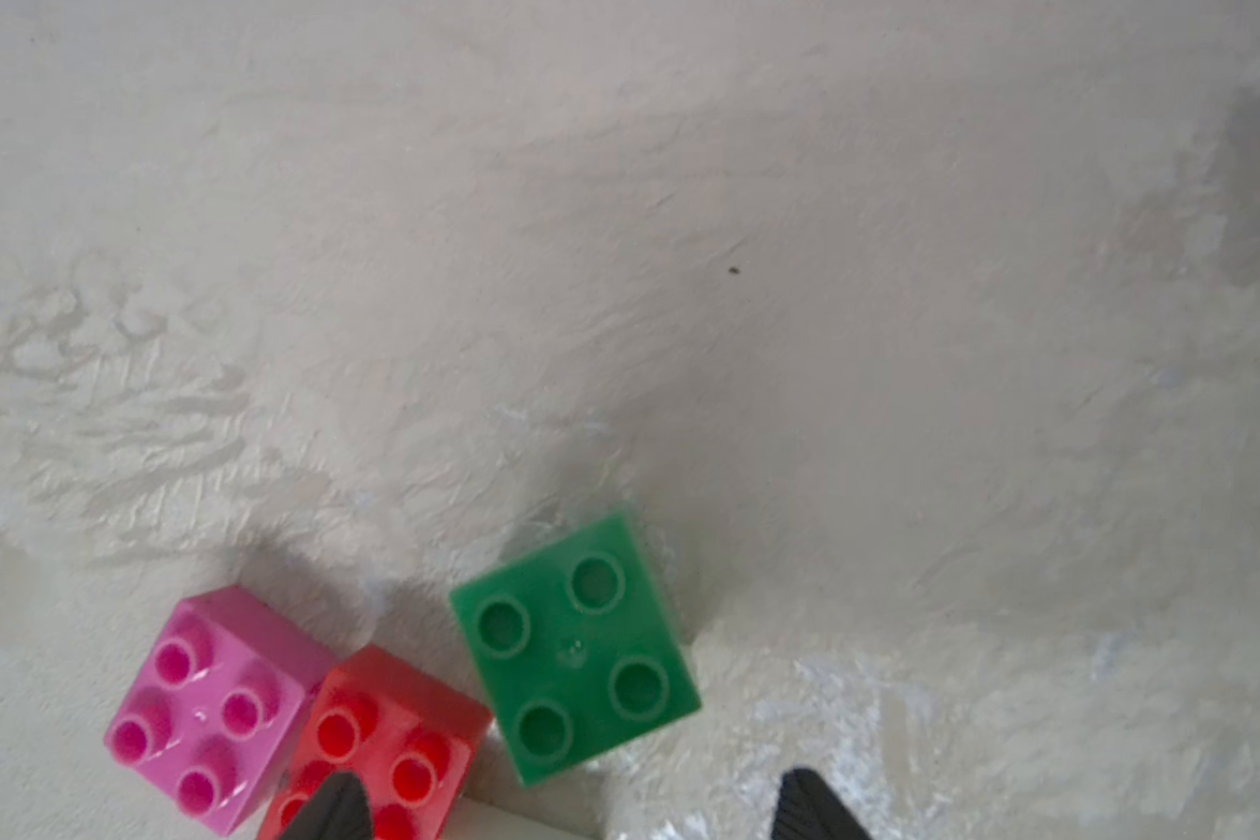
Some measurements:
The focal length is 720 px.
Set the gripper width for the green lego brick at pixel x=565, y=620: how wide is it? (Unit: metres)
0.032

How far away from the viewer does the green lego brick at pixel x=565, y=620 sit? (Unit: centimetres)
11.7

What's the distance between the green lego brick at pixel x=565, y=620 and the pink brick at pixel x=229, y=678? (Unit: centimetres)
7.4

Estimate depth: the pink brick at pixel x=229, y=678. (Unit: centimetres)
14.3

